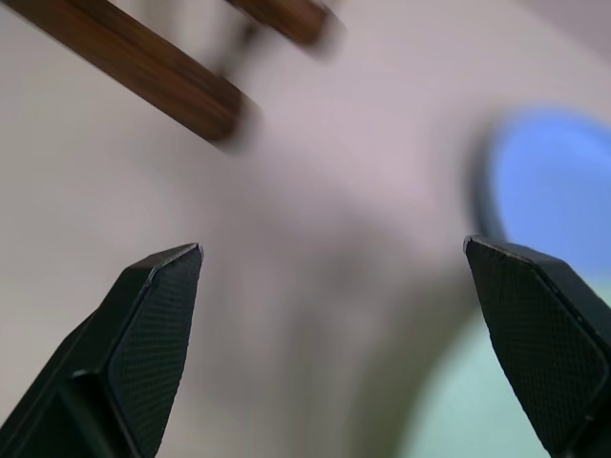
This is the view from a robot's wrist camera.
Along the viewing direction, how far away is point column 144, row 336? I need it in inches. I'd say 3 in.
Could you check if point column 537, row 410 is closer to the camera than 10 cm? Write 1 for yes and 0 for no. 1
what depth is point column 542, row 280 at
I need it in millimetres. 70 mm.
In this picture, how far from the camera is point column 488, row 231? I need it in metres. It's 0.23 m away.
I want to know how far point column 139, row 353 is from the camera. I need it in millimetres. The camera is 65 mm from point column 139, row 353.
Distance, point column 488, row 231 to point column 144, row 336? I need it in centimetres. My estimate is 21 cm.
